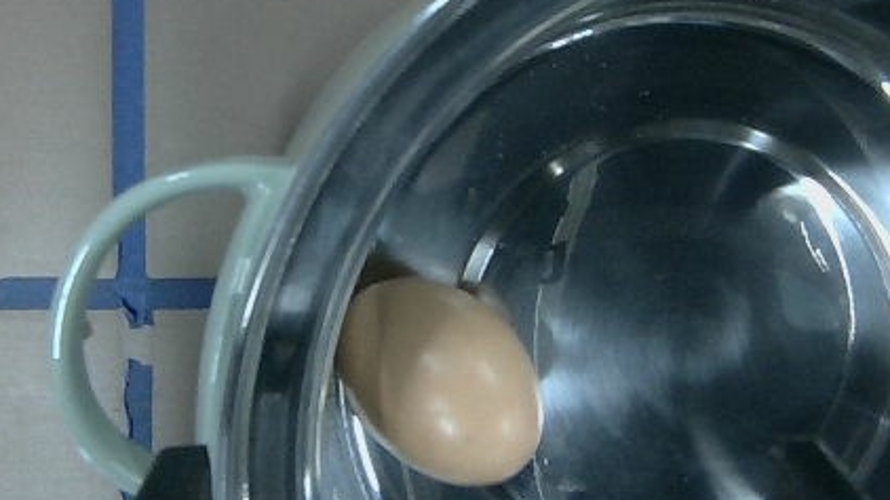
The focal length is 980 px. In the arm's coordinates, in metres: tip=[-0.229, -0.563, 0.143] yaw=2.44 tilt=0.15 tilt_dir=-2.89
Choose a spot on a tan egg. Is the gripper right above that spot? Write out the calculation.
Tan egg: pixel (435, 368)
Spot straight below the gripper: (432, 365)
Offset right in the picture ≈ 0.001 m
Offset up in the picture ≈ -0.001 m
Picture right, in the arm's axes = (cos(yaw), sin(yaw)) = (cos(2.44), sin(2.44)) = (-0.764, 0.645)
Picture up, in the arm's axes = (-sin(yaw), cos(yaw)) = (-0.645, -0.764)
Move = offset right * picture right + offset up * picture up = 0.001 * (-0.764, 0.645) + (-0.001) * (-0.645, -0.764) = (0.000, 0.001) m
New position = tip + move = (-0.229, -0.563) + (0.000, 0.001) = (-0.229, -0.562) m
Distance to move = sqrt(0.000^2 + 0.001^2) = 0.001 m
Lined up (within 0.02 m)? 0.001 < 0.02, so yes
